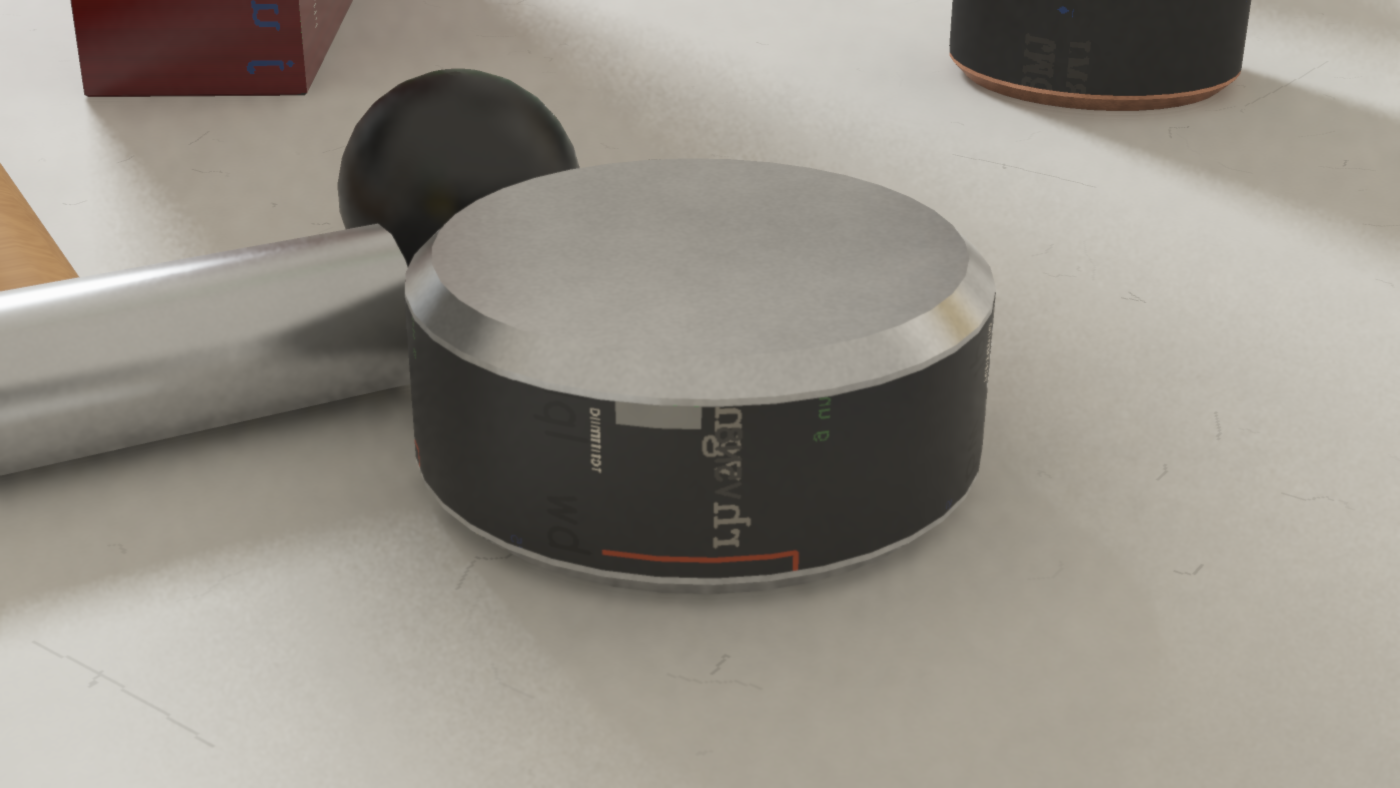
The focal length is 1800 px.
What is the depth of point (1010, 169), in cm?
39.8
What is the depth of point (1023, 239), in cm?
36.0
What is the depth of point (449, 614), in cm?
23.6
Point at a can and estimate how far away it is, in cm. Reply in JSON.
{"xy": [699, 372], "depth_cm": 22.5}
